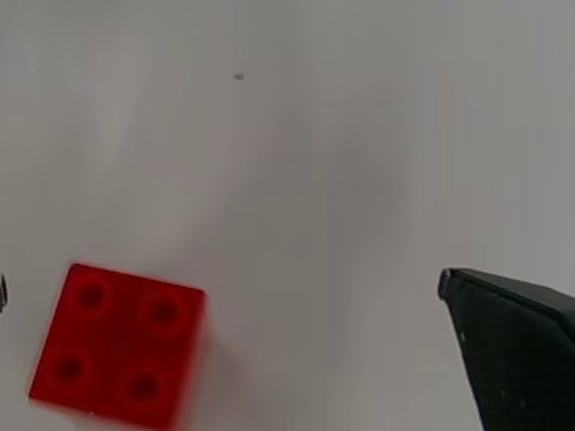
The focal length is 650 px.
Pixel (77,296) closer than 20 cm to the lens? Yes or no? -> yes
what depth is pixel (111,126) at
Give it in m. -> It's roughly 0.204 m from the lens.
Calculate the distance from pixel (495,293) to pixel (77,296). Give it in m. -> Close to 0.092 m.
